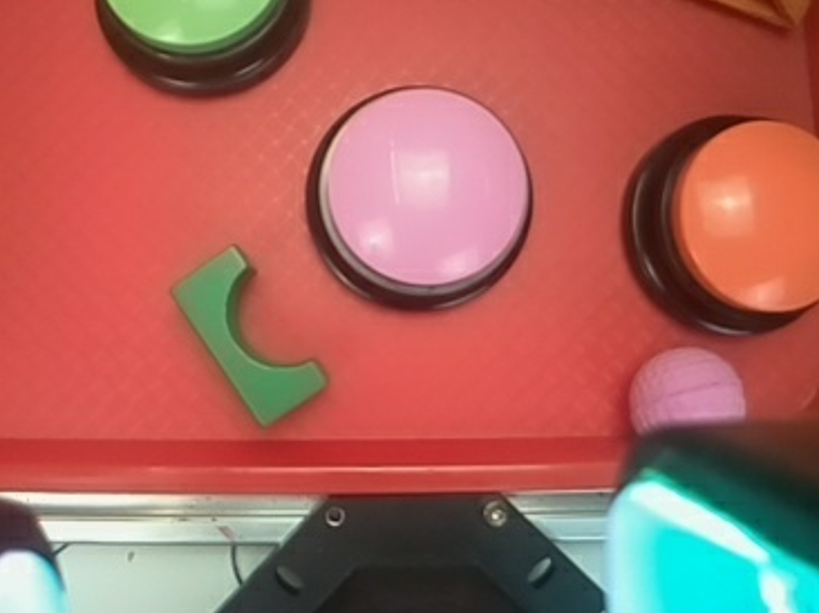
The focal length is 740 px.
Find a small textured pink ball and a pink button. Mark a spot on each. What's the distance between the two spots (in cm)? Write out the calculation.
Small textured pink ball: pixel (690, 392), depth ≈ 26.1 cm
Pink button: pixel (426, 193), depth ≈ 25.9 cm
Gap in the image plane ≈ 11.8 cm
Depth gap = 26.1 − 25.9 = 0.2 cm
Straight-line distance = √(gap in the image plane² + depth gap²) = √(11.8² + 0.2²) = 11.8 cm
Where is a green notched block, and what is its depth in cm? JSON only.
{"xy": [231, 350], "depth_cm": 26.8}
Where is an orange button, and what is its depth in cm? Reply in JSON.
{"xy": [757, 215], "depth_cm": 26.1}
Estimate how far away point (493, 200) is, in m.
0.26
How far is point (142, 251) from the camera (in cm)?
29.0
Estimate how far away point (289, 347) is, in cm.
28.8
